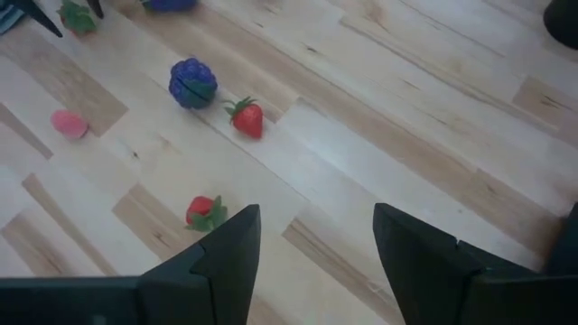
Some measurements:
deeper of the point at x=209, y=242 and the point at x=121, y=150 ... point at x=121, y=150
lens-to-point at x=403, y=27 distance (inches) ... 14
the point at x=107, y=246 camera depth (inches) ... 11
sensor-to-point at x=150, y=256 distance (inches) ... 11
